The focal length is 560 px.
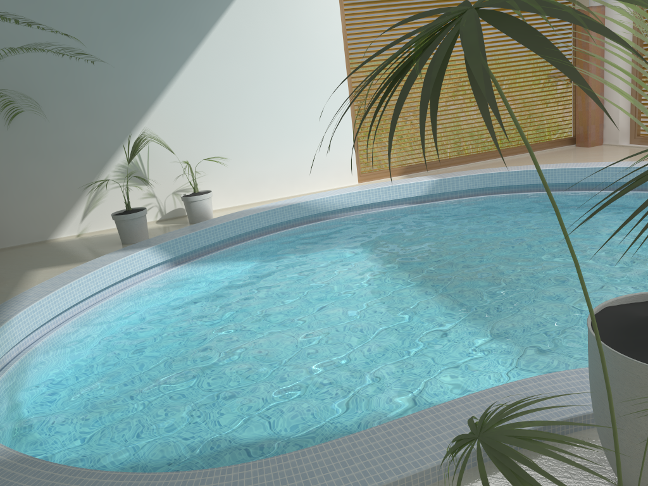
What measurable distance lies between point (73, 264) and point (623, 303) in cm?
553

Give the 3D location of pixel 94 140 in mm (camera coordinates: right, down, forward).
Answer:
(-2983, -1329, 7299)

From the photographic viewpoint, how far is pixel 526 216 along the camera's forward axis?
6722 mm

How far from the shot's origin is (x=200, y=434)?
3172mm

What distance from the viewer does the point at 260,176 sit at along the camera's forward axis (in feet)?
26.5

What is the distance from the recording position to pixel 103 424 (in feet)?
11.1

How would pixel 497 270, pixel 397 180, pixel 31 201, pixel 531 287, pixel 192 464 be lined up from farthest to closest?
pixel 397 180 → pixel 31 201 → pixel 497 270 → pixel 531 287 → pixel 192 464

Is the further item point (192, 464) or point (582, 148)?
point (582, 148)

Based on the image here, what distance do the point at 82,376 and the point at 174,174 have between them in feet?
13.5

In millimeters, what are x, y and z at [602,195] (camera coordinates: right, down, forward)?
(3580, -605, 7207)

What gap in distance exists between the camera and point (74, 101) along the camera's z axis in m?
7.12

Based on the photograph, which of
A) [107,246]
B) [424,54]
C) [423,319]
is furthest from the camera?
[107,246]

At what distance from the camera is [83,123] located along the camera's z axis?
23.7 ft

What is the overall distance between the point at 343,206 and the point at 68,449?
16.9 ft

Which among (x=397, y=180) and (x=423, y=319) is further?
(x=397, y=180)

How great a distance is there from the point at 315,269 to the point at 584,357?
2884 millimetres

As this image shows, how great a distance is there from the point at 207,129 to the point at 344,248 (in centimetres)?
279

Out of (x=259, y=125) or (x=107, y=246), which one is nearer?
(x=107, y=246)

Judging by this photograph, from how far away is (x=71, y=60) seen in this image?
7.01m

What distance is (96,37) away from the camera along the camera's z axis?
704 cm

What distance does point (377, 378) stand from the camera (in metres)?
3.52

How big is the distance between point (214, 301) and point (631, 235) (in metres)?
4.13

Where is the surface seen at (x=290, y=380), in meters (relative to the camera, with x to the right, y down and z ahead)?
(-0.22, 0.89, 3.64)
